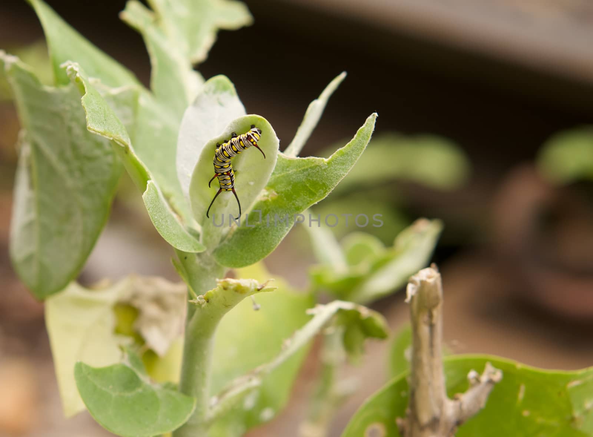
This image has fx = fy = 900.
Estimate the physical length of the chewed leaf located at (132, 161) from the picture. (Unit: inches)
2.5 in

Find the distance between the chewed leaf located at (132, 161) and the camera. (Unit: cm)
25.7 cm

